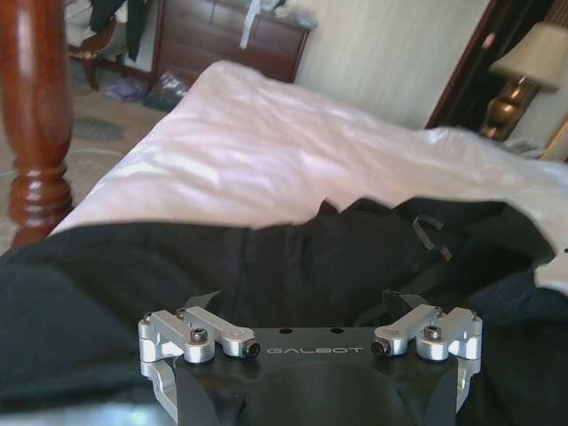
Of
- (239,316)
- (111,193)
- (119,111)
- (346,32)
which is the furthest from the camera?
(346,32)

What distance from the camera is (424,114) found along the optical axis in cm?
367.8

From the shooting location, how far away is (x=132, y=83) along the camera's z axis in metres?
2.83

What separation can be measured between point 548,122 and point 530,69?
1.293 ft

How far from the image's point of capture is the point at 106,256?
0.32m

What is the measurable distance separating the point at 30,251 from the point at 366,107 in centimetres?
364.0

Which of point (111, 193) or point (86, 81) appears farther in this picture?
point (86, 81)

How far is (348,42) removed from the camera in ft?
10.79

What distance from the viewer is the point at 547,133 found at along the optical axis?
2290 millimetres

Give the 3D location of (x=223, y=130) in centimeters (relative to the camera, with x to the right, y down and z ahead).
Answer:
(-13.3, -18.6, 74.7)

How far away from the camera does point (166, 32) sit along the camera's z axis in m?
2.73

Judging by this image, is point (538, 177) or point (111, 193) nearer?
point (111, 193)

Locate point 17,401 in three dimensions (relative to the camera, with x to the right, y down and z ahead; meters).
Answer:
(-0.163, 0.112, 0.211)

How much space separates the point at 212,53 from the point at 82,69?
1.05 m

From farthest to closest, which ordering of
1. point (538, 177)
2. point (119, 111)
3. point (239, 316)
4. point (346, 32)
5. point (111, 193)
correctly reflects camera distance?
point (346, 32)
point (119, 111)
point (538, 177)
point (111, 193)
point (239, 316)

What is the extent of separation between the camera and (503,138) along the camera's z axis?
244.4cm

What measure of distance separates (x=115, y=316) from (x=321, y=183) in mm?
489

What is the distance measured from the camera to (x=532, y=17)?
3116 millimetres

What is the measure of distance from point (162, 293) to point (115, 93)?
2.76 m

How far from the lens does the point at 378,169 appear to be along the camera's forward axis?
89.6 centimetres

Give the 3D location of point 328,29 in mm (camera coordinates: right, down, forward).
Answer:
(399, -1737, 3226)

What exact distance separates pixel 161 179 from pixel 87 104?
2282 mm

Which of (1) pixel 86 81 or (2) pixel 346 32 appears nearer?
(1) pixel 86 81
